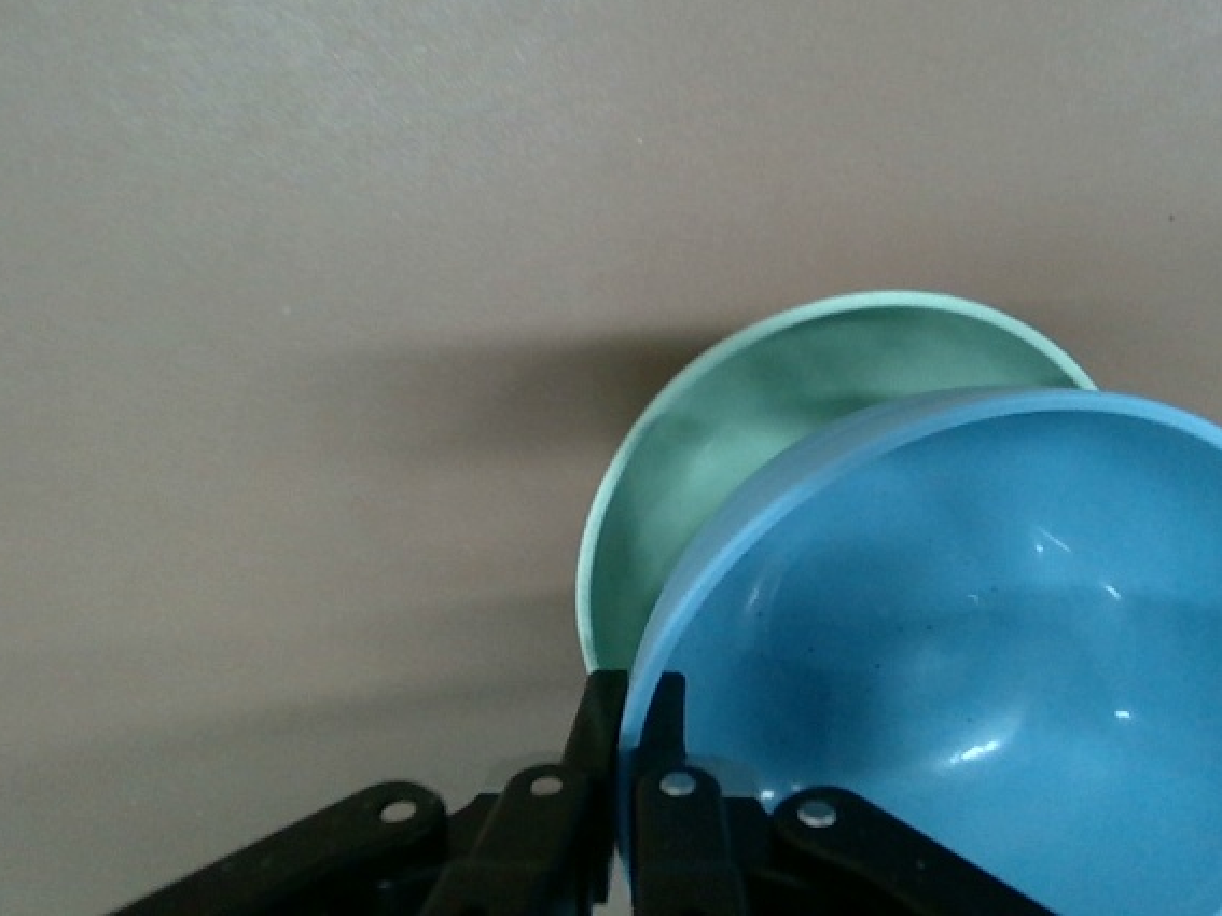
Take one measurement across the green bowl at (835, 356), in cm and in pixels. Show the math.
Real size ≈ 10.8 cm
Opposite edges: (580, 561), (995, 311)
Size in the image = sqrt((995 - 580)^2 + (561 - 311)^2) = 484 px
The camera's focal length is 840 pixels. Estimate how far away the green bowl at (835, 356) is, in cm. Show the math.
Distance = focal length * real size / size in the image = 840 * 10.8 / 484 = 18.7 cm
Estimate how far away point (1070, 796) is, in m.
0.172
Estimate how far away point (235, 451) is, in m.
0.214
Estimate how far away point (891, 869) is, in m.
0.098
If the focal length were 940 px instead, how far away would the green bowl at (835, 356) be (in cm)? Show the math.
Distance = focal length * real size / size in the image = 940 * 10.8 / 484 = 21.0 cm
